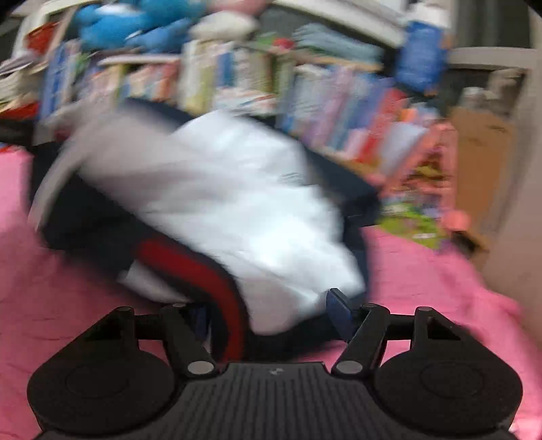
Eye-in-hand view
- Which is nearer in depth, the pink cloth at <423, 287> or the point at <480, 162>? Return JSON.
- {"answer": "pink cloth"}
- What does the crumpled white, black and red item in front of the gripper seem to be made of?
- Fabric
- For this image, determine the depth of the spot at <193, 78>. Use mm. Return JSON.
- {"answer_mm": 476}
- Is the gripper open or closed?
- Open
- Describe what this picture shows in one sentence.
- A black two-fingered gripper is in front of a crumpled white, black and red cloth on a pink surface, with a row of books and some soft-looking items blurred in the background.
